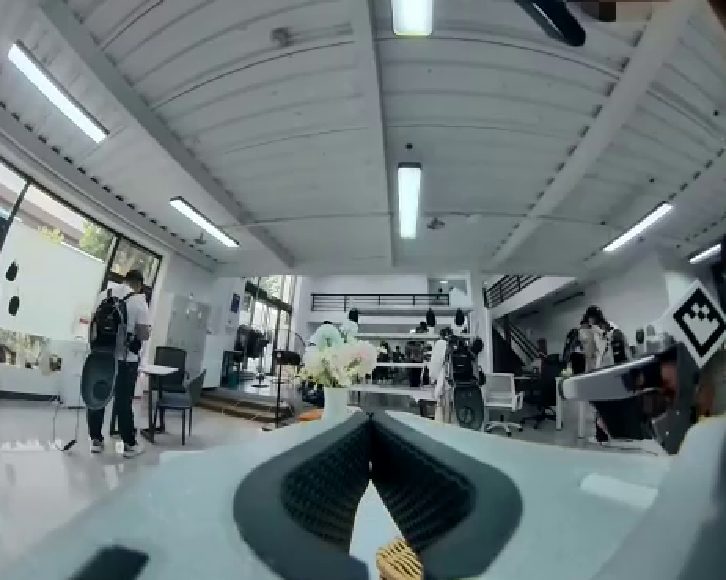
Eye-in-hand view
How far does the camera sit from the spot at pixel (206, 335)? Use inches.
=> Around 161in
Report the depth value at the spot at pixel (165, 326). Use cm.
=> Around 323cm
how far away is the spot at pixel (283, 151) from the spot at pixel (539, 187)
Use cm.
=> Around 287cm
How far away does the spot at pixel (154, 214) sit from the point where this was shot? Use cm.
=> Around 303cm
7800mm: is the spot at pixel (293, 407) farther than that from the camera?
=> Nope
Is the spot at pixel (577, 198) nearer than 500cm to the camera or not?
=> Yep
